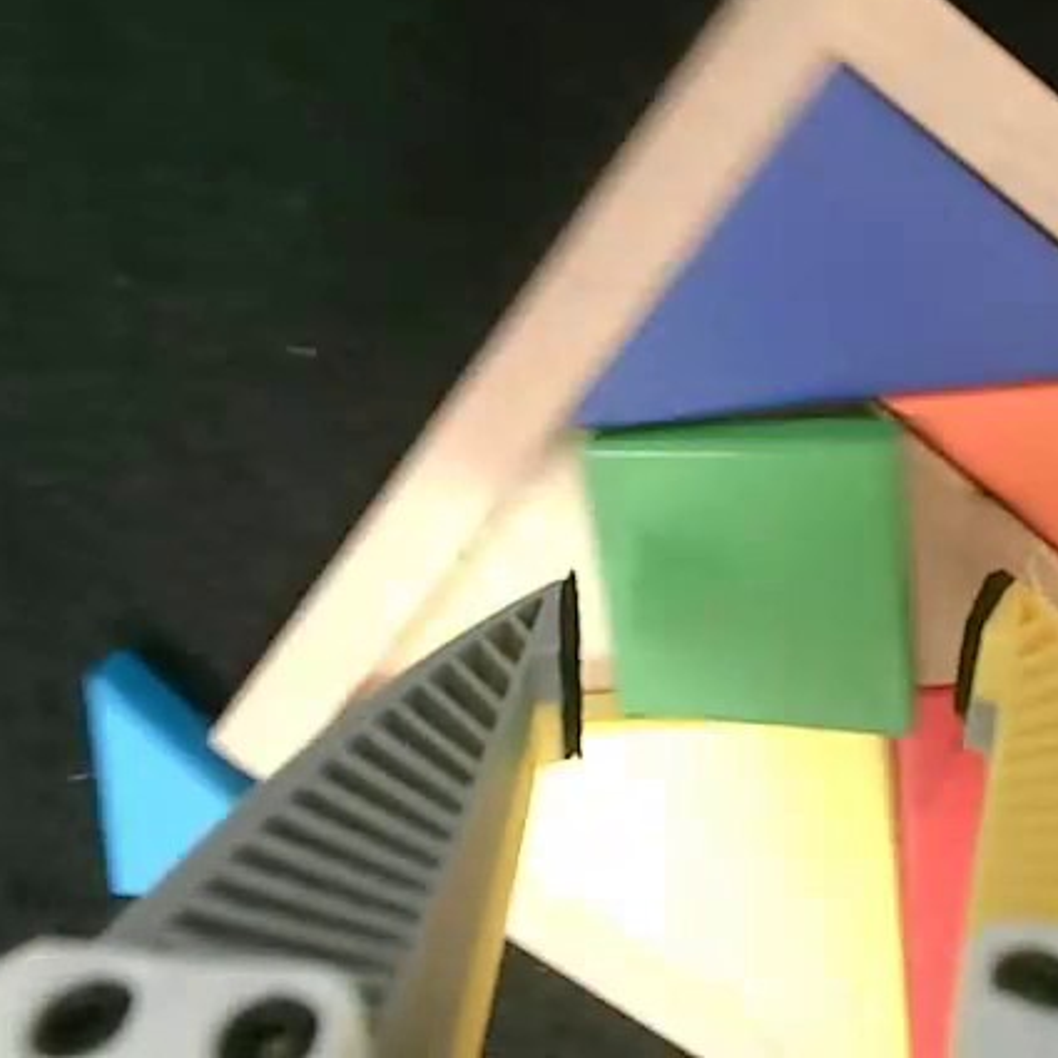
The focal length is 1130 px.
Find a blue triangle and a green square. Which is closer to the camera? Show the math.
Blue triangle: pixel (163, 785), depth ≈ 14.5 cm
Green square: pixel (750, 536), depth ≈ 12.0 cm
Comparison: 12.0 < 14.5
Closer to the camera: green square
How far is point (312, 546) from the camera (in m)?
0.141
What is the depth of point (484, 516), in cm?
13.3
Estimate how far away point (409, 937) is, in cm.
7.8
